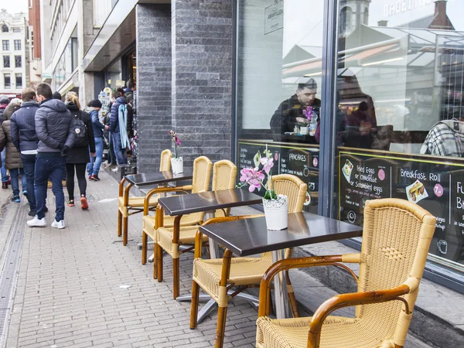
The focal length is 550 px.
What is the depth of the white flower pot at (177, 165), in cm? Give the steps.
Endpoints: (177, 157), (177, 174)
Real size ≈ 19.8 cm
Size in the image = 174 − 157 = 17 px
Distance from the camera = focal length × real size / size in the image = 550 × 19.8 / 17 = 640.6 cm
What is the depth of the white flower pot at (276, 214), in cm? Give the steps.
Endpoints: (277, 195), (277, 230)
Real size ≈ 21.4 cm
Size in the image = 230 − 195 = 35 px
Distance from the camera = focal length × real size / size in the image = 550 × 21.4 / 35 = 336.3 cm
